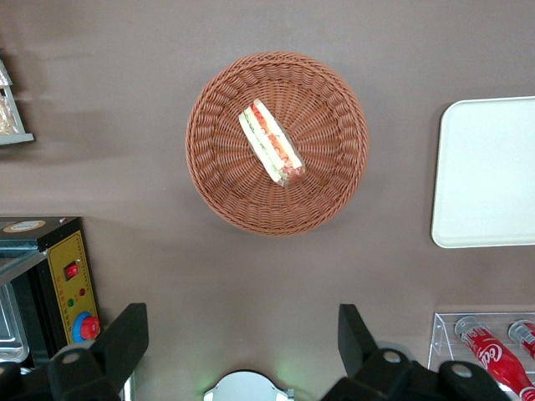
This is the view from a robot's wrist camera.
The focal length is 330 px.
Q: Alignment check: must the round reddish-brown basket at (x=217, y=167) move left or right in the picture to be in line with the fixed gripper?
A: right
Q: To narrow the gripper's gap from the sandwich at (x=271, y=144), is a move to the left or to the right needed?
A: right
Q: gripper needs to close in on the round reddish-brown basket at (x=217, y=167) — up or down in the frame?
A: up
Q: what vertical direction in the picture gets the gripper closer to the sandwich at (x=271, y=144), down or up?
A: up
